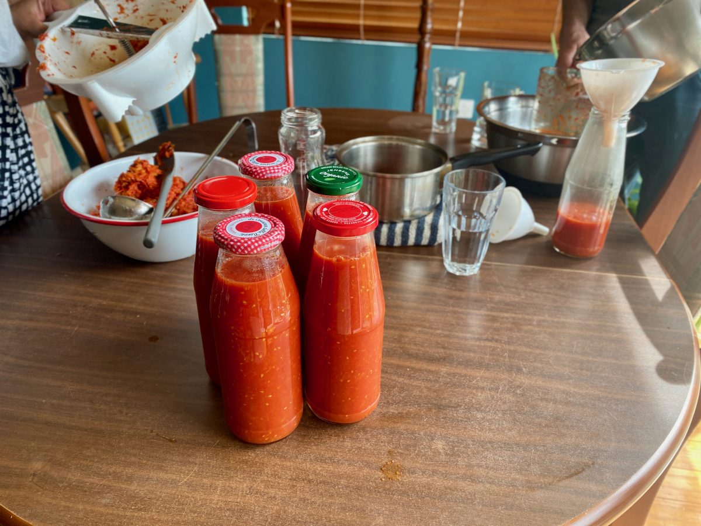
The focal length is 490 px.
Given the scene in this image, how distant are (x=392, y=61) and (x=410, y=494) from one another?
2.75m

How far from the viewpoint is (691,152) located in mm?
1233

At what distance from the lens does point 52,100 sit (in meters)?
2.45

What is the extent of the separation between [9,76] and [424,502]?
1093mm

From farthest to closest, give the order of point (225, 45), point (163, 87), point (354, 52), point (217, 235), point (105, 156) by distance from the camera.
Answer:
point (354, 52) > point (225, 45) > point (105, 156) > point (163, 87) > point (217, 235)

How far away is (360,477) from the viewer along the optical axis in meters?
0.50

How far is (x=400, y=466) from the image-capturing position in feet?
1.70

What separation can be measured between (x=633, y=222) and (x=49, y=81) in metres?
1.09

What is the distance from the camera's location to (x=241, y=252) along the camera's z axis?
1.38 feet

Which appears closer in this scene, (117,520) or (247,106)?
(117,520)

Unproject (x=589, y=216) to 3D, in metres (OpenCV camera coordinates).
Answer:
(0.43, -0.08, 0.88)

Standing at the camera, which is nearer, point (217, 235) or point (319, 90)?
point (217, 235)

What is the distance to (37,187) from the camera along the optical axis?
39.9 inches

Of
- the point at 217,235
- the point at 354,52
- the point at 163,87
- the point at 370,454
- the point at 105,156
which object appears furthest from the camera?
the point at 354,52

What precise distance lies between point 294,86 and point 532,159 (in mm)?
2279

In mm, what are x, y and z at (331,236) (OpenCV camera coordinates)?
(-18, -25, 481)

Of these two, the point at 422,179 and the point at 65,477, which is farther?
the point at 422,179

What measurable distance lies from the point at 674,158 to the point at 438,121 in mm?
714

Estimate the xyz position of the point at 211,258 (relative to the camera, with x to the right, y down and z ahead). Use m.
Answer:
(-0.15, 0.00, 0.54)

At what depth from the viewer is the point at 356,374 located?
0.53 metres

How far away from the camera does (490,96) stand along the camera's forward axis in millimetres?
1508

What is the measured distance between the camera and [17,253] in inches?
34.1

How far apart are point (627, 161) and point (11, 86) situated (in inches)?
68.8
